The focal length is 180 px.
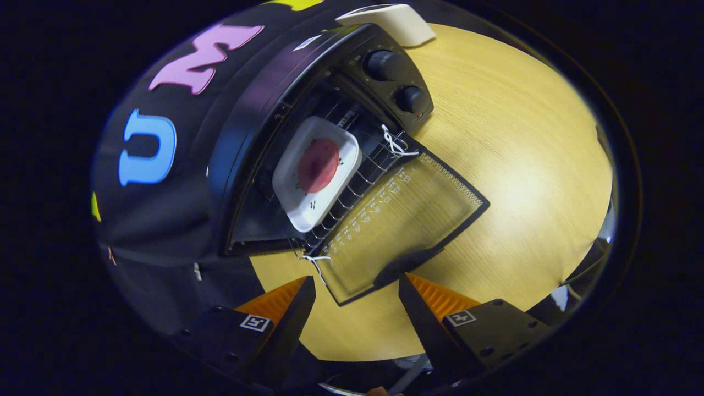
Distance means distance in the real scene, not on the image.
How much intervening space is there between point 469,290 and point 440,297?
0.151m

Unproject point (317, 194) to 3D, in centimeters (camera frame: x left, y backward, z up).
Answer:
(5.2, -23.3, 1.6)

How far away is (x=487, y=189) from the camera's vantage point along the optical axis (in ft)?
0.624

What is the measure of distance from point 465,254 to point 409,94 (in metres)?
0.234

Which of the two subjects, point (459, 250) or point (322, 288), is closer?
point (459, 250)

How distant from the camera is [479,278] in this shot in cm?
18.4

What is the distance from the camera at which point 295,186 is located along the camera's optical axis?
0.855 ft

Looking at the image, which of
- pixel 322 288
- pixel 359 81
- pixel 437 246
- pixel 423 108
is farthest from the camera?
pixel 322 288

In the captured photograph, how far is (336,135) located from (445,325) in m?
0.239

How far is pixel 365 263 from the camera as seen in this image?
0.896 feet

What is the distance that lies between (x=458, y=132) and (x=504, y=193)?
0.377ft

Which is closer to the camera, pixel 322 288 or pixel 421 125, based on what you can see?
pixel 421 125

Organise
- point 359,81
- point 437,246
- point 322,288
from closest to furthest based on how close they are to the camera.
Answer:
1. point 359,81
2. point 437,246
3. point 322,288

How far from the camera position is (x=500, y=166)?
0.178 m

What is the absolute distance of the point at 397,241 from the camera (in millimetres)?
248

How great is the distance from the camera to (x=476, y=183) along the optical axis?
198mm

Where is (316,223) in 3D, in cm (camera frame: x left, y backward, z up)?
(5.4, -23.5, -2.8)

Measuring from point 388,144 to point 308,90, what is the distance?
121mm

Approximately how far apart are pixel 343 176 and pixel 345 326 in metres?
0.342

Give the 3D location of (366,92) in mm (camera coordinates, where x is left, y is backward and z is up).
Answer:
(-9, -135, 118)

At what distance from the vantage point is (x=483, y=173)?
7.57 inches

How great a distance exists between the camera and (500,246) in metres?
0.173

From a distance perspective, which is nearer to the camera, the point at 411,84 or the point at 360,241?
the point at 411,84
